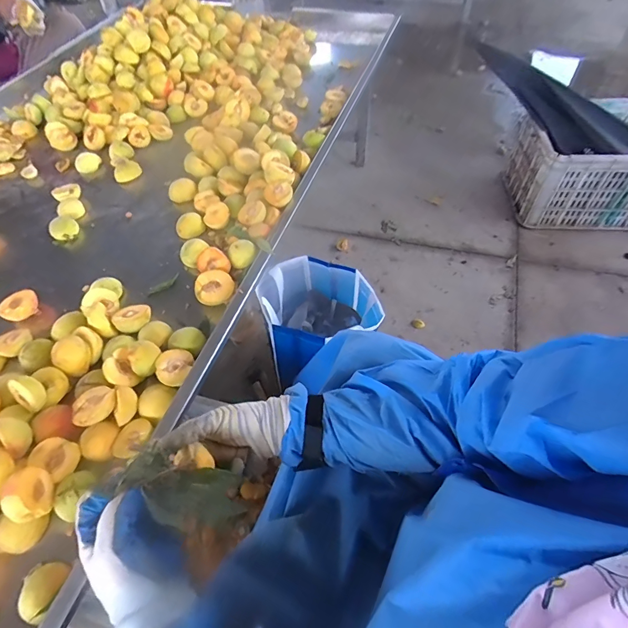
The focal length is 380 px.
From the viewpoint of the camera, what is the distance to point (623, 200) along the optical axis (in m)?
1.249

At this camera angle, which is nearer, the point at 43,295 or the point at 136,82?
the point at 43,295

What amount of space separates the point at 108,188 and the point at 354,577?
3.110 feet

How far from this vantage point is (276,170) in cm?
80.5

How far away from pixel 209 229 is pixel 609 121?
1451 millimetres

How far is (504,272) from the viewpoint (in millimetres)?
1233

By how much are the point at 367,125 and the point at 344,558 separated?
151.7cm

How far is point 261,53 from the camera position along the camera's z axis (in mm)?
1249

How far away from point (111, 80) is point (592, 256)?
1586 millimetres

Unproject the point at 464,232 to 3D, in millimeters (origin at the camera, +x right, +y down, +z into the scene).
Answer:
(532, -287, 1355)

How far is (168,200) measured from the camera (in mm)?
878

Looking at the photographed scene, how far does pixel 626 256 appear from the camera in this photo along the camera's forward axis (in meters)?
1.267

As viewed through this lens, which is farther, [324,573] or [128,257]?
[128,257]

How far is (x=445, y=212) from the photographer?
4.693ft

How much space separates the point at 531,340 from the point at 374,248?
0.551 m

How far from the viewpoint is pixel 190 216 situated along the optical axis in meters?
0.801

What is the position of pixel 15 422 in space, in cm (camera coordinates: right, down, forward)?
(-40.2, 14.6, 51.7)

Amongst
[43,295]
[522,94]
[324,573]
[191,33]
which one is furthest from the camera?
[522,94]

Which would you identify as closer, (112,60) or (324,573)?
(324,573)

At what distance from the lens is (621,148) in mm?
1406

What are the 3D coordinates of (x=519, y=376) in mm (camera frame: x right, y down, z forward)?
(165, 50, 308)

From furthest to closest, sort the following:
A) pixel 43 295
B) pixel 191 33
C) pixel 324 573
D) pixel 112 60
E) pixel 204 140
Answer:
pixel 191 33, pixel 112 60, pixel 204 140, pixel 43 295, pixel 324 573

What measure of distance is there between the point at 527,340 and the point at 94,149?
128.6cm
